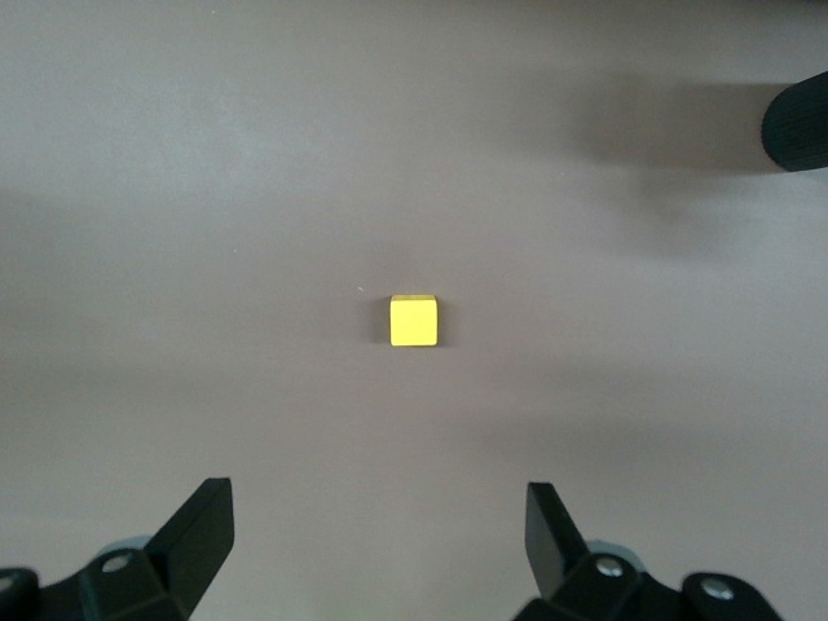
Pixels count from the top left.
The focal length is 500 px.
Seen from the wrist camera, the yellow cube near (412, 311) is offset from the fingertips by 0.9 centimetres right.
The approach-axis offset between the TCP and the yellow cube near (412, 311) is 37.7 centimetres.
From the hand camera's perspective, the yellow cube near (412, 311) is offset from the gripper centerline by 1.8 centimetres up.
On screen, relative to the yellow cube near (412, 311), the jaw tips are lower.
